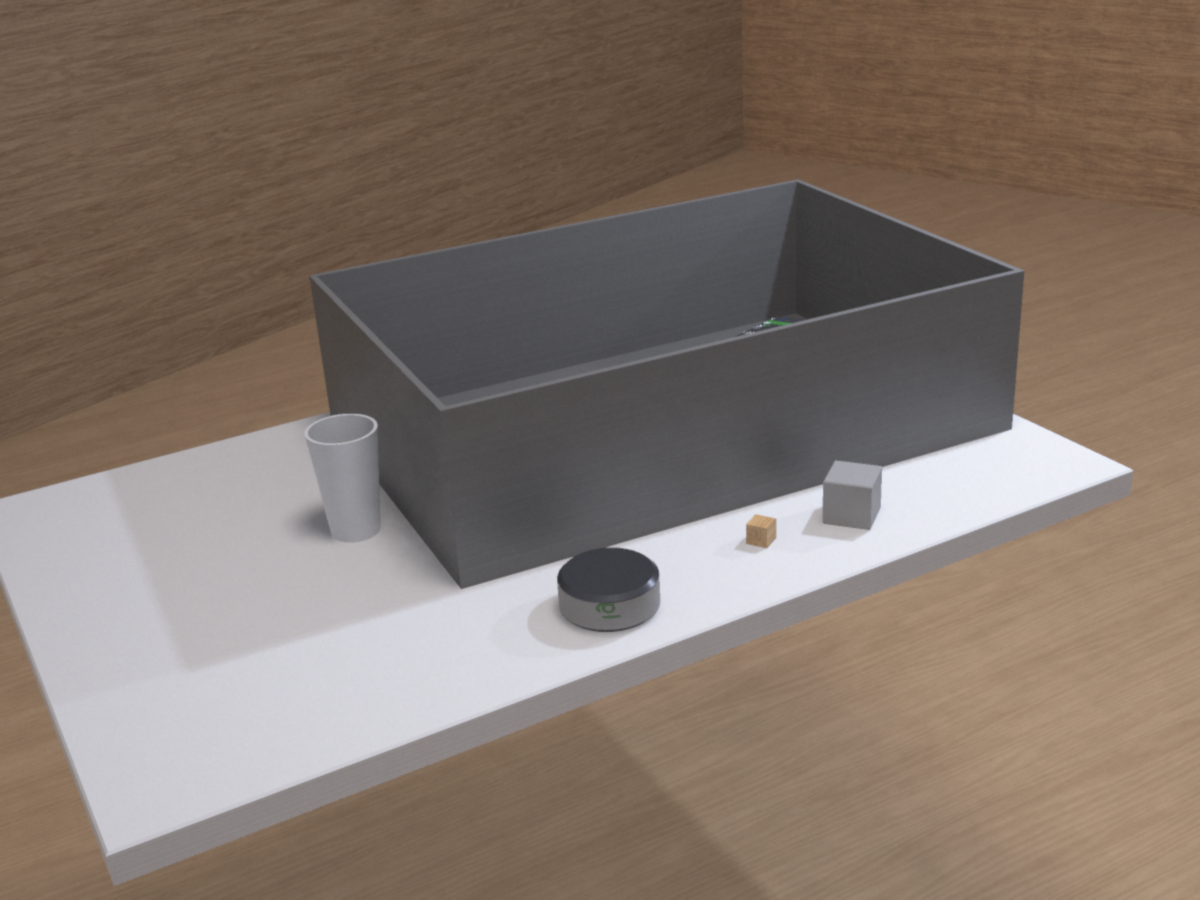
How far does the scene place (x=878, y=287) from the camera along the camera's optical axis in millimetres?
1608

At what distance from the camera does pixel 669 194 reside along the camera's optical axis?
5.205m

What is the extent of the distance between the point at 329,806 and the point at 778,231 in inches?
46.09

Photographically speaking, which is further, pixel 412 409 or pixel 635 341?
pixel 635 341

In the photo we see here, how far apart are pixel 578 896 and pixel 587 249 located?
38.01 inches

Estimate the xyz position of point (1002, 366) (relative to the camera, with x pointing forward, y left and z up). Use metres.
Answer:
(1.425, -0.399, 0.083)

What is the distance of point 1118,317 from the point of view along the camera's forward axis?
3.907m

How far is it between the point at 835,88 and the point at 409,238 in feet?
6.046

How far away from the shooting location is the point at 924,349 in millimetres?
1372

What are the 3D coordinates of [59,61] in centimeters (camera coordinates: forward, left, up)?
(345.5, 129.8, 93.3)

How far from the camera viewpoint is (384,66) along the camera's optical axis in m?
4.221

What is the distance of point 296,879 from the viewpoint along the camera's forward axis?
6.943ft

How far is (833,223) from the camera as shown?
1.660m

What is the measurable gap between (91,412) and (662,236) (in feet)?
8.144

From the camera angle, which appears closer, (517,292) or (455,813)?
(517,292)

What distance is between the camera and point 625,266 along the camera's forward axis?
1.651 meters

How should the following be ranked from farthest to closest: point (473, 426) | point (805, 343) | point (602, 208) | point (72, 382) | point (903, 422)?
point (602, 208), point (72, 382), point (903, 422), point (805, 343), point (473, 426)
